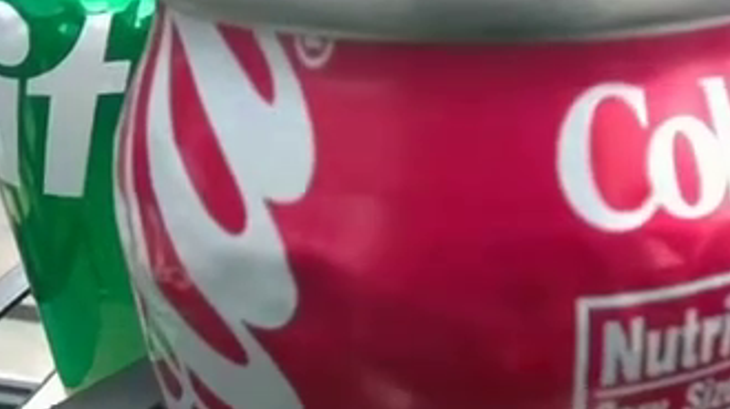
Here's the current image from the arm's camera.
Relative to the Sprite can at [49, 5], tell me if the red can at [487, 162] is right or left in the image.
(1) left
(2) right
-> (2) right
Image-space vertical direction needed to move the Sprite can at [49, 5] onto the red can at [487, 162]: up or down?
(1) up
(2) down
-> (2) down
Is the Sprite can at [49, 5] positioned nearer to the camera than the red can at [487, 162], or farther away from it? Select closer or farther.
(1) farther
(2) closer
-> (1) farther
